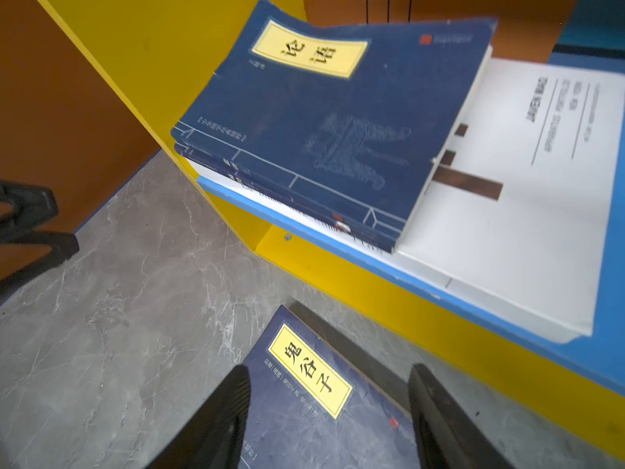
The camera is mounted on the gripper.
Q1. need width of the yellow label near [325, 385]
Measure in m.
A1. Approx. 0.029 metres

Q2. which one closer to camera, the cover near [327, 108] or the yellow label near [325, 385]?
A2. The cover

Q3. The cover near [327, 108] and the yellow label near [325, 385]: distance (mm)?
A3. Approx. 222 millimetres

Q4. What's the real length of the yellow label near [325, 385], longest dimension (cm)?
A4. Approx. 8.9 centimetres

